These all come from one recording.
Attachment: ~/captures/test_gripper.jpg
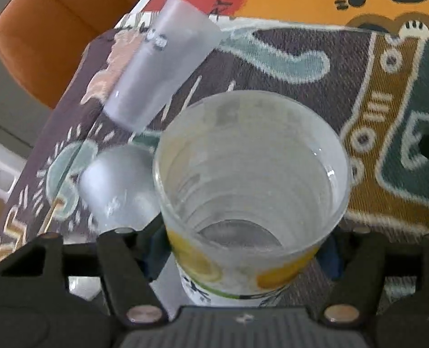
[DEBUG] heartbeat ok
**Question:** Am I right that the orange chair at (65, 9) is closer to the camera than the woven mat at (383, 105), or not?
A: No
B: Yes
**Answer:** A

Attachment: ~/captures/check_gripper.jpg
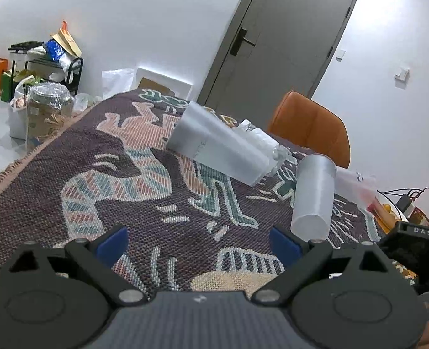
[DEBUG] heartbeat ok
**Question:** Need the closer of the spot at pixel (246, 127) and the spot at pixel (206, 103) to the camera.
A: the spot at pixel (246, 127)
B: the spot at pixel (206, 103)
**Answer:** A

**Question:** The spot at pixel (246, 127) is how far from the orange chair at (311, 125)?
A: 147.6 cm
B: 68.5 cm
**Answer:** B

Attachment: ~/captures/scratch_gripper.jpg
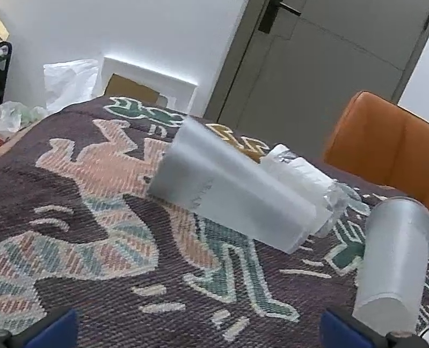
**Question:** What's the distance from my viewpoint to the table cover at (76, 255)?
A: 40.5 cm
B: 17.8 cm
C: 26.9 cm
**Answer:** C

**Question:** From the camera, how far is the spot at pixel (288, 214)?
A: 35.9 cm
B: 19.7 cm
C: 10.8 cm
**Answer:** A

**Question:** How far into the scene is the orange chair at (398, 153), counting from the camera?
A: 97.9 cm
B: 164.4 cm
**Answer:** A

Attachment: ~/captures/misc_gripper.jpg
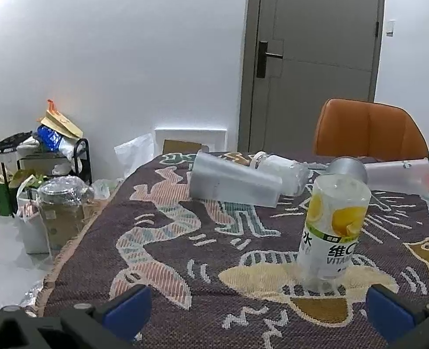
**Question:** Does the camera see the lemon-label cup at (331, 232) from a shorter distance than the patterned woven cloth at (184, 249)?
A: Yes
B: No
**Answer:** A

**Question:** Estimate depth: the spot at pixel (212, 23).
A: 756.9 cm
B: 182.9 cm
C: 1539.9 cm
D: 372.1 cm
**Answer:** B

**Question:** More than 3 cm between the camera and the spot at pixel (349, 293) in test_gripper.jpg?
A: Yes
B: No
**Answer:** A

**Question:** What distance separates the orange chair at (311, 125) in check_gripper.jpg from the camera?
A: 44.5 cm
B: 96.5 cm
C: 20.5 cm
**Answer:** B

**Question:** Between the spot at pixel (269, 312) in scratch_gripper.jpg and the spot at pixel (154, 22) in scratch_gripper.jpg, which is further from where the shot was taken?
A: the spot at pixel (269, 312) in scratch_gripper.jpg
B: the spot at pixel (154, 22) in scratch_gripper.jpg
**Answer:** B

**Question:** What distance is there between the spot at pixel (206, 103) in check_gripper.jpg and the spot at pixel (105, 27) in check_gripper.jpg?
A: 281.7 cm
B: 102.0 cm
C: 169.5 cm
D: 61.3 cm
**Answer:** B

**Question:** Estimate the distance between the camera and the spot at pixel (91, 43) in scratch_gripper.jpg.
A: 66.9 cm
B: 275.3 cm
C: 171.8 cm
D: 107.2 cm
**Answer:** C

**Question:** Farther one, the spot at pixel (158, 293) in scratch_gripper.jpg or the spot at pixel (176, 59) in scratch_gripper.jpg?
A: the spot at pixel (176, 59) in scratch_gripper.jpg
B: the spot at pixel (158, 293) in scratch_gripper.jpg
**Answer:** A

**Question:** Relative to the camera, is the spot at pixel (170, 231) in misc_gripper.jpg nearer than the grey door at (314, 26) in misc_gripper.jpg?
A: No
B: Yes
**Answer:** B

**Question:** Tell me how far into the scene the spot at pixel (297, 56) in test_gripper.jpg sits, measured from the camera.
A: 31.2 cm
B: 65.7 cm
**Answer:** A

